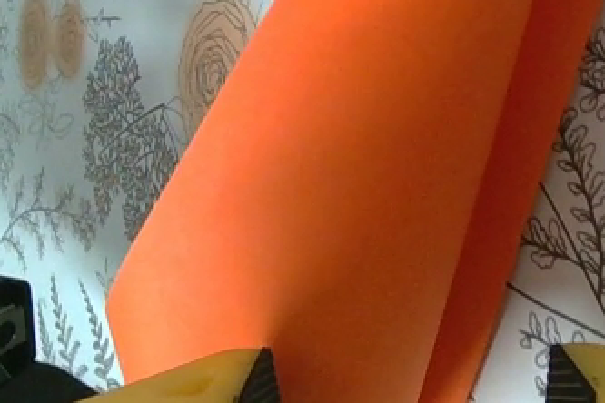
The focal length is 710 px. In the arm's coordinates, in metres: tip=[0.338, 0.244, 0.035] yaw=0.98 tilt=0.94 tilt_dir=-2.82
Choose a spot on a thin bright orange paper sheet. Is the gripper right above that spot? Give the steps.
Thin bright orange paper sheet: pixel (337, 218)
Going straight down, the gripper lands at: (441, 370)
Gap right in the image ≈ -0.003 m
Gap up in the image ≈ 0.022 m
Image right, in the arm's axes = (cos(yaw), sin(yaw)) = (cos(0.98), sin(0.98)) = (0.557, 0.830)
Image up, in the arm's axes = (-sin(yaw), cos(yaw)) = (-0.830, 0.557)
Move = gap right × image right + gap up × image up = -0.003 × (0.557, 0.830) + 0.022 × (-0.830, 0.557) = (-0.020, 0.010) m
Goal = tip + move = (0.338, 0.244) + (-0.020, 0.010) = (0.318, 0.254) m
Length of the move = √((-0.020)² + 0.010²) = 0.022 m
Lined up (within 0.02 m)? 0.022 ≥ 0.02, so no
